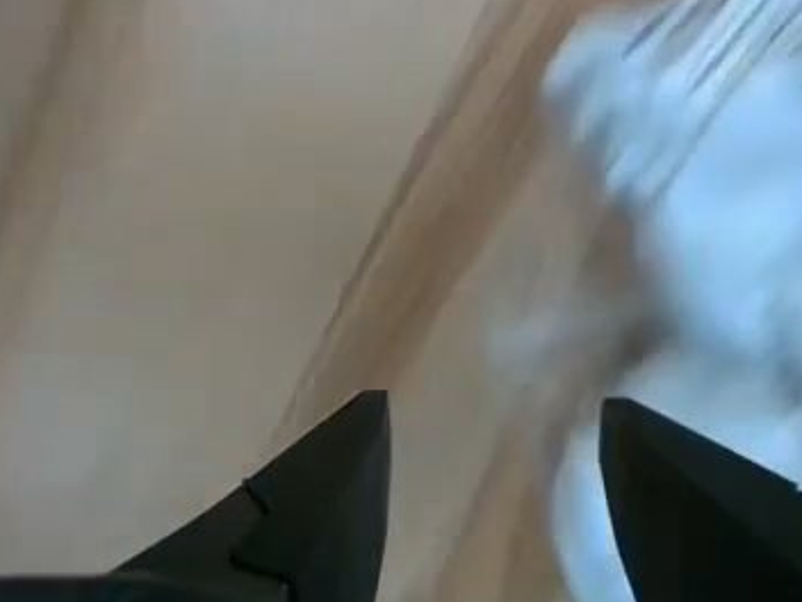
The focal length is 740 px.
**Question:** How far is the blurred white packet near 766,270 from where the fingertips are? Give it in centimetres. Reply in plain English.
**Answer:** From the end effector fingertips to the blurred white packet near 766,270 it is 9.0 cm.

